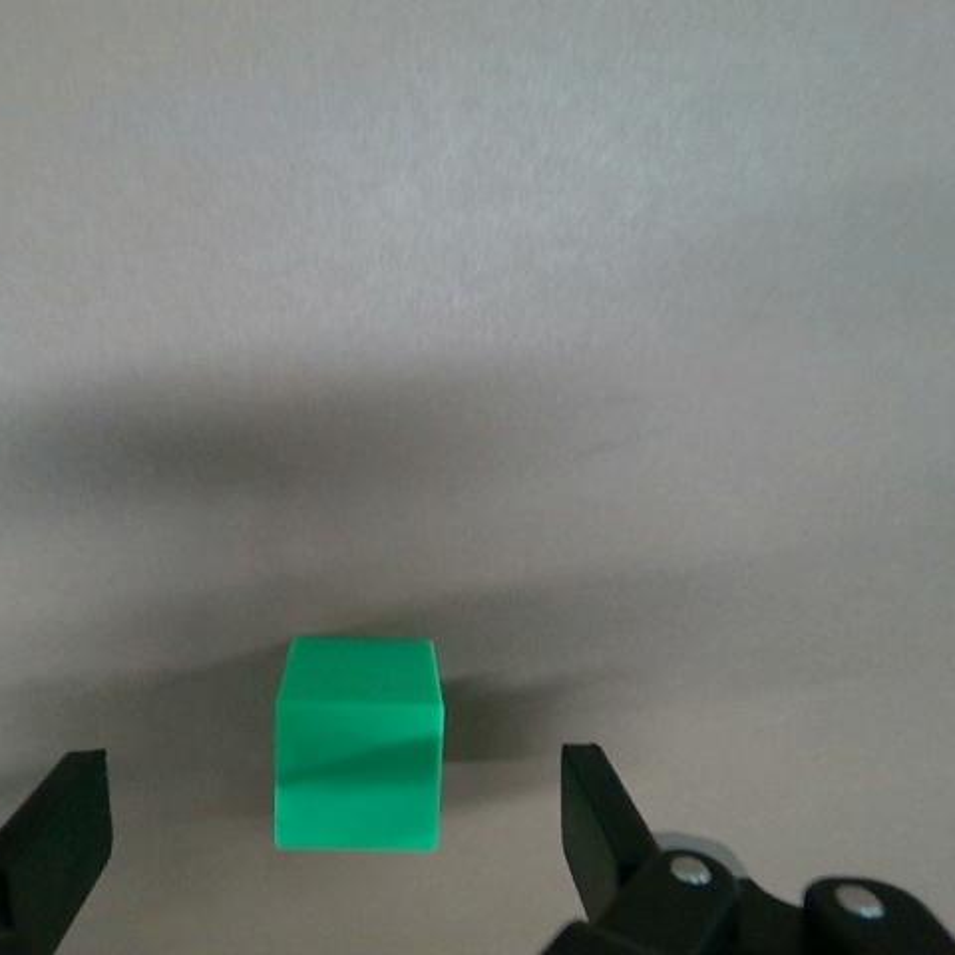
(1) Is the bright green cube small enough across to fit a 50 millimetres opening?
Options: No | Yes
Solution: Yes
